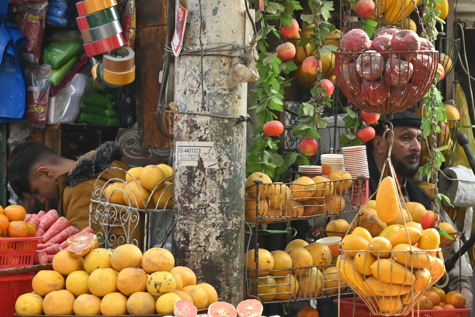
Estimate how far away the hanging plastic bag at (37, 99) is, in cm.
682.0
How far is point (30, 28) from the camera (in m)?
6.828
